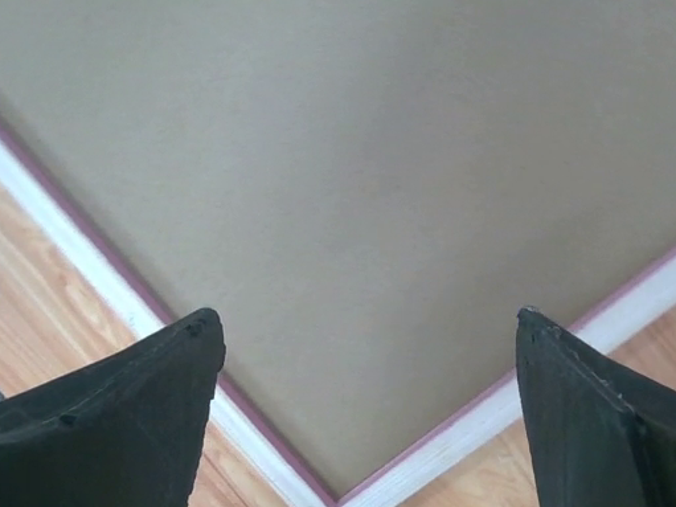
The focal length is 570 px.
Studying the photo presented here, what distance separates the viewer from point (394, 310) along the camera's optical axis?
0.259m

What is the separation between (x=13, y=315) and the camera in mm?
306

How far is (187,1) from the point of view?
25.7cm

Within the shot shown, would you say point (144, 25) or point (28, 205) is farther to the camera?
point (28, 205)

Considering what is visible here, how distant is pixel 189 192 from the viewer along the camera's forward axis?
27.2 cm

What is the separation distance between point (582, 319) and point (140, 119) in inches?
8.64

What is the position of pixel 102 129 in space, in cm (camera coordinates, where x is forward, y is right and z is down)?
(27.7, -11.0, -5.9)

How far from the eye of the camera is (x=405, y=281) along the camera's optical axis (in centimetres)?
25.6

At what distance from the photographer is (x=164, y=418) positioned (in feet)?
0.379

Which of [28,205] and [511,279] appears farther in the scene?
[28,205]

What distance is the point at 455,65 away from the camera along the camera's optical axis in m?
0.235

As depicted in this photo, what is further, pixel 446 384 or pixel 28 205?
pixel 28 205

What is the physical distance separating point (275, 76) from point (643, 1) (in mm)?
154

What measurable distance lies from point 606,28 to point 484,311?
0.418ft

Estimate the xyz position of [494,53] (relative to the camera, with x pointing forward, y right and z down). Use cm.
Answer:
(23.1, 6.5, -8.3)

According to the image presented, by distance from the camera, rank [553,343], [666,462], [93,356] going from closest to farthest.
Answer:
1. [666,462]
2. [553,343]
3. [93,356]

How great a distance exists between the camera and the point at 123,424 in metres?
0.099

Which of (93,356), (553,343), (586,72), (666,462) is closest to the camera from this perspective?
(666,462)

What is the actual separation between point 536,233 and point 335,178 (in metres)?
0.091

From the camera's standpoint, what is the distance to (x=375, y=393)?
0.268 metres

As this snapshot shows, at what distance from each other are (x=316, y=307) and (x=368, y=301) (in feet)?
0.081

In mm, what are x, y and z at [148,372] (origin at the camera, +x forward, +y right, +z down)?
(109, -35, 22)

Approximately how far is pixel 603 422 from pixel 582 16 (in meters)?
0.193
